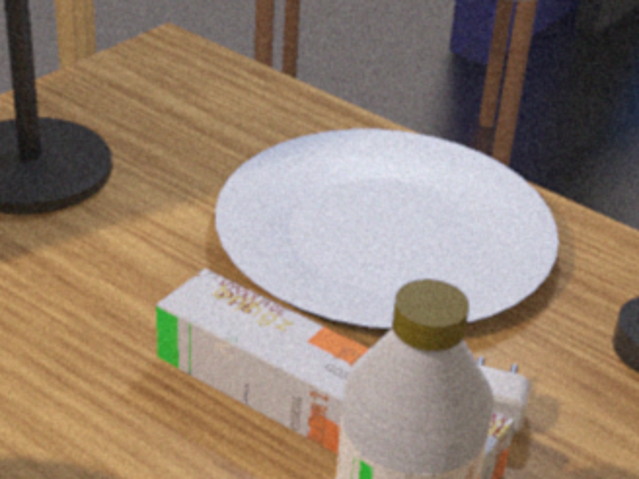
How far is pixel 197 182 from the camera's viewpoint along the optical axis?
828 mm

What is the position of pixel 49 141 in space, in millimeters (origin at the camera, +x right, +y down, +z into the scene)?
(-182, -66, 832)

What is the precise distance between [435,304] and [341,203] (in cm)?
33.7

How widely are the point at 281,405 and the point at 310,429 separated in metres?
0.020

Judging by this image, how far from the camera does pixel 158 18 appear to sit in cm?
256.0

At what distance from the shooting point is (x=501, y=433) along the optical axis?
1.949 feet

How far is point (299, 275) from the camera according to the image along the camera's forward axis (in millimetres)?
734

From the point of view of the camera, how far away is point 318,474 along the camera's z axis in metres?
0.619

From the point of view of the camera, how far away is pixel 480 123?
2289mm

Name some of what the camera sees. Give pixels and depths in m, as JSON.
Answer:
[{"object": "bottle", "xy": [410, 460], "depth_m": 0.488}, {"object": "plate", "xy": [384, 224], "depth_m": 0.793}]

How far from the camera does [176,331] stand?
0.661m

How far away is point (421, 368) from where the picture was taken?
480 millimetres

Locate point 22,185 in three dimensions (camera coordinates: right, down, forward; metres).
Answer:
(-0.189, -0.034, 0.787)
